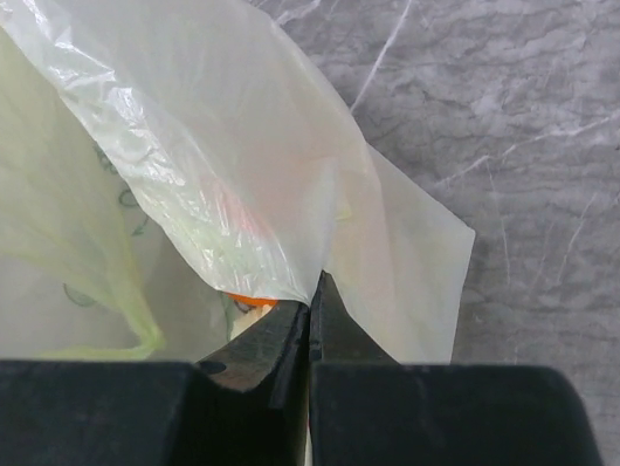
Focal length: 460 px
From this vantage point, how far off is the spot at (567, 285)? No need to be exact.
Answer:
Roughly 22cm
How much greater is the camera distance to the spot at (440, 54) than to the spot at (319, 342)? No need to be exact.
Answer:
Roughly 17cm
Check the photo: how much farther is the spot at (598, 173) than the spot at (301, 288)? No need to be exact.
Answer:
Roughly 10cm
